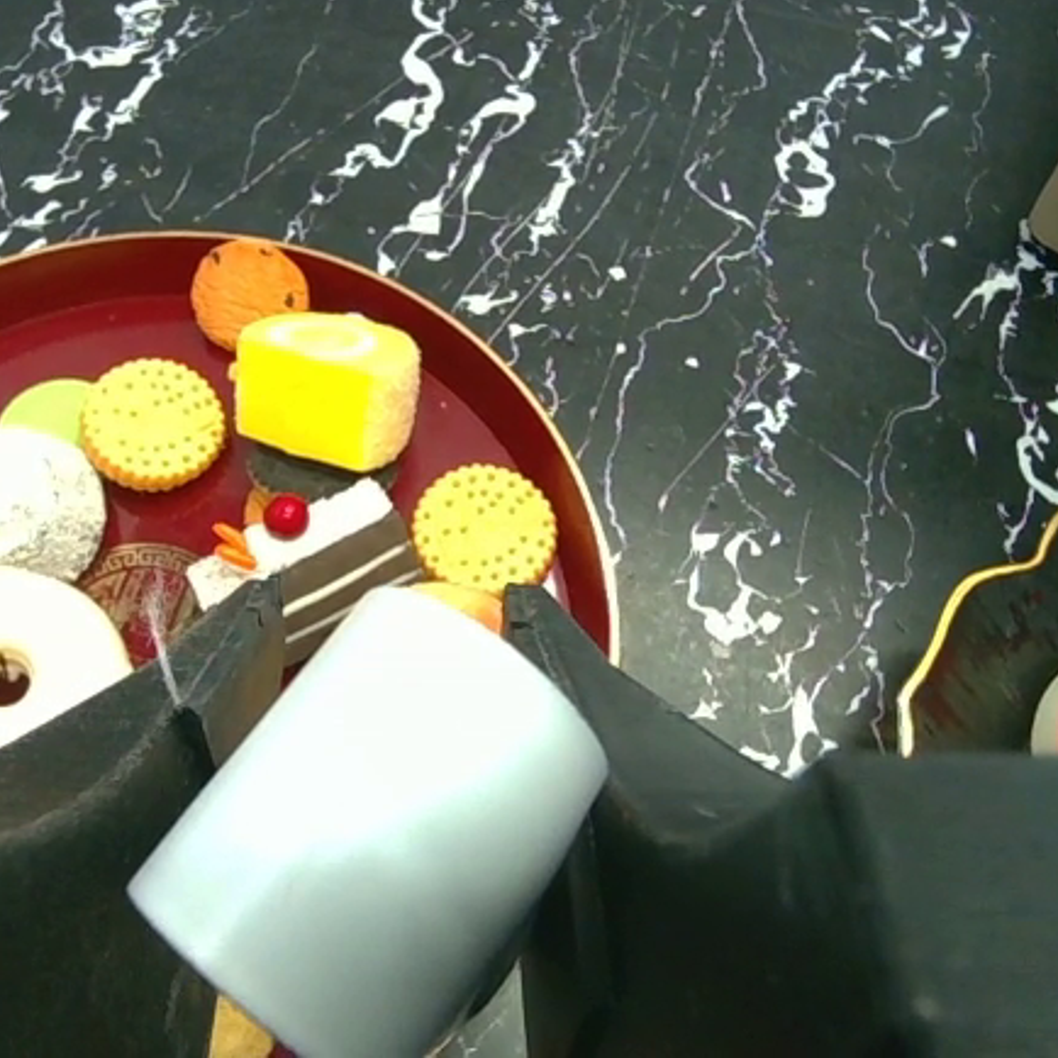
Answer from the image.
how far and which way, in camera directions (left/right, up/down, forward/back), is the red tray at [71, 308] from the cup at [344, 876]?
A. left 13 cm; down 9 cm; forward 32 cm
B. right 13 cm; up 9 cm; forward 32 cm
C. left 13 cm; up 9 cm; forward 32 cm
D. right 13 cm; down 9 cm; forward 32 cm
C
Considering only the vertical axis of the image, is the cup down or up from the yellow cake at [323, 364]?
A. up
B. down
B
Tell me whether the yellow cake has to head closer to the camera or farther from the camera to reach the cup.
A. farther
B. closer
B
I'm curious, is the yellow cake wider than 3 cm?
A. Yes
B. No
A
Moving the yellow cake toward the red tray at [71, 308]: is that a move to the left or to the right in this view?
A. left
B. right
A
